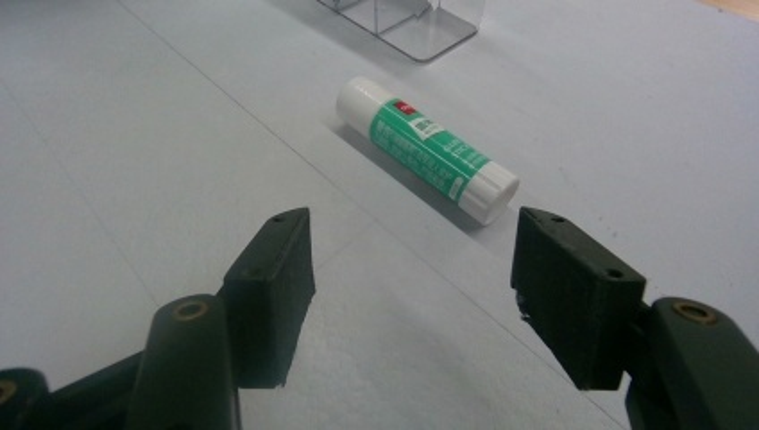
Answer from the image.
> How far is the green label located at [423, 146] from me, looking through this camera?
0.175 m.
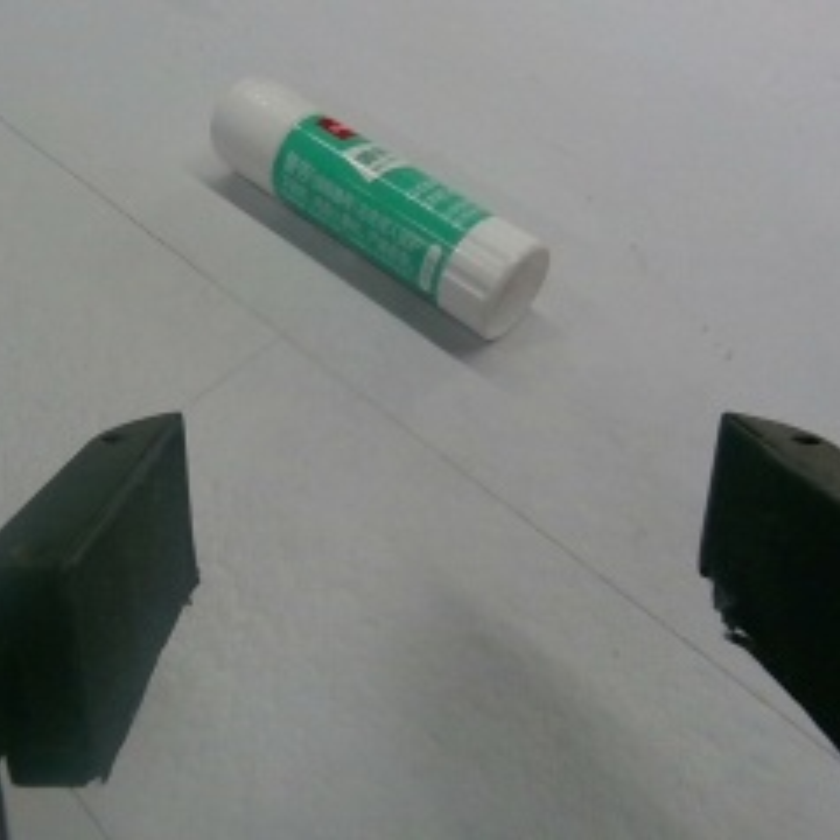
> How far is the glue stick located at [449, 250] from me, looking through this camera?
0.172 m.
